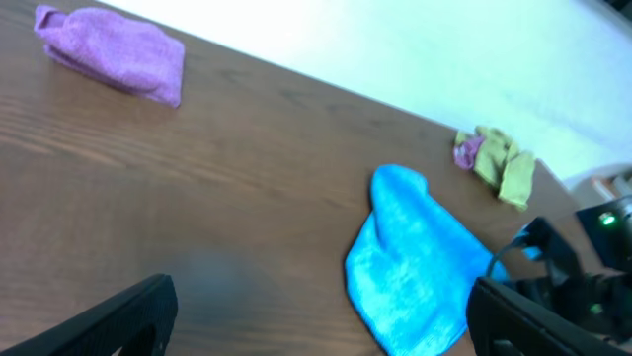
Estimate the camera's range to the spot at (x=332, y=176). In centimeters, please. Approximately 48.5 centimeters.
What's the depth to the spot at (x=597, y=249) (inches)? Approximately 11.6 inches.
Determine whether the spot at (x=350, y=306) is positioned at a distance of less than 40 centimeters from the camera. Yep.
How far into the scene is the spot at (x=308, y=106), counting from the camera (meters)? Approximately 0.596 meters.
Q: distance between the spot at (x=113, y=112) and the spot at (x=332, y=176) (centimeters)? Approximately 29.6 centimeters.
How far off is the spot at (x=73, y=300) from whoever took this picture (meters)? Approximately 0.241 meters.
